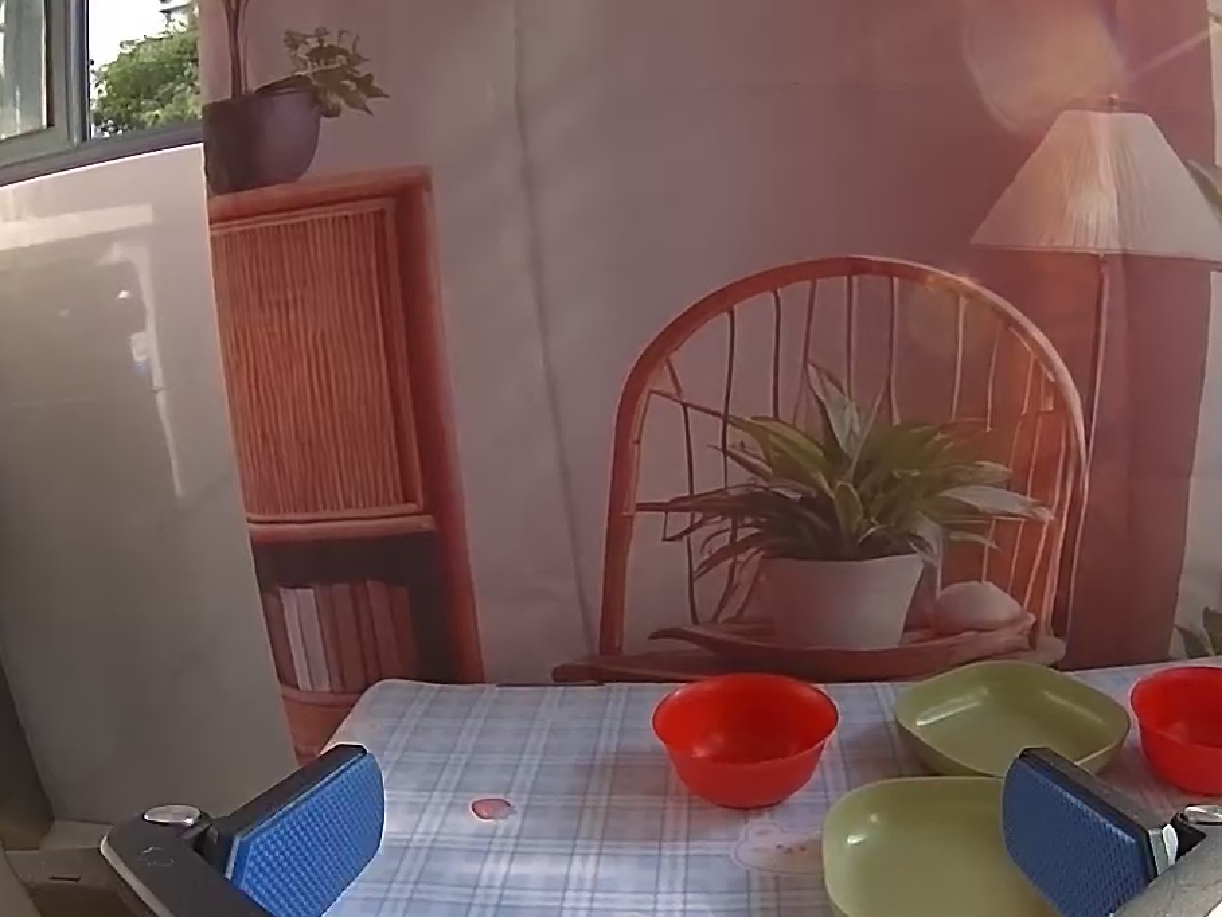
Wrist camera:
[request] Which object, the blue checked cloth or the red bowl at [748, 734], has more distance to the camera?
[reply] the red bowl
[request] So how far is the red bowl at [748, 734] from the green plate at [964, 722]?
[reply] 0.158 m
[request] Planning a pinch grasp on the red bowl at [748, 734]: how wide is it?
[reply] 0.108 m
